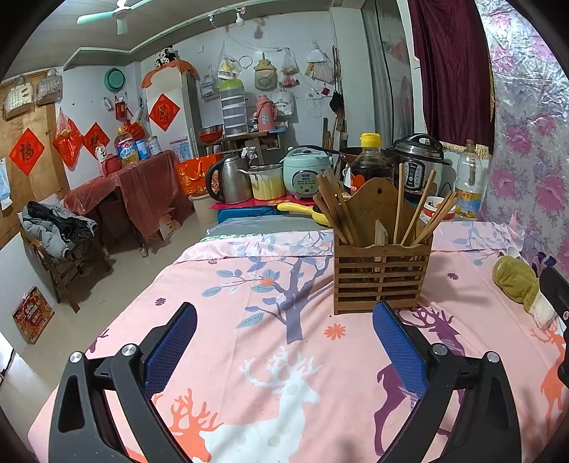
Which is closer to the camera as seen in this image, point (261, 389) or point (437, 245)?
point (261, 389)

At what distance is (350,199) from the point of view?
1.035ft

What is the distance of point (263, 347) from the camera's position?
10.88 inches

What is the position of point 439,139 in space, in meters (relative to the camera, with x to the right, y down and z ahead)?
(0.751, -0.500, 0.782)

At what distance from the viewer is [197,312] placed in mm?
349

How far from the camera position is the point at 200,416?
17.7 cm

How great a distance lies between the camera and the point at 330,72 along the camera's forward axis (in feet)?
5.67

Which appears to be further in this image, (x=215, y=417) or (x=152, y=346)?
(x=215, y=417)

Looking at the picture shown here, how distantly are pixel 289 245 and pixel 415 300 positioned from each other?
31.5 cm

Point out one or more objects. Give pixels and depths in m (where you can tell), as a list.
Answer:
- kettle (225, 180): 0.955 m
- pink deer-print tablecloth (277, 356): 0.261 m
- slatted wooden utensil holder (380, 274): 0.288 m
- olive cloth (513, 281)
- rice cooker (305, 171): 0.838 m
- dark sauce bottle (370, 160): 0.308 m

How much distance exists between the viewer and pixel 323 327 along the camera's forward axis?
30.3 cm

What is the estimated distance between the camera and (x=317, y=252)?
19.63 inches

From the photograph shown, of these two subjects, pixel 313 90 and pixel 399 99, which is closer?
pixel 399 99

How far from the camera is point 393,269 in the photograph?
0.29 metres

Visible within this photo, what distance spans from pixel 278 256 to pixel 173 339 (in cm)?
42.7

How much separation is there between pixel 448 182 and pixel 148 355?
1.12 meters

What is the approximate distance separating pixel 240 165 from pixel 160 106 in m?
1.79

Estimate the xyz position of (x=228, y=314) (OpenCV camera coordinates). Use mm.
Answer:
(-94, 119, 343)
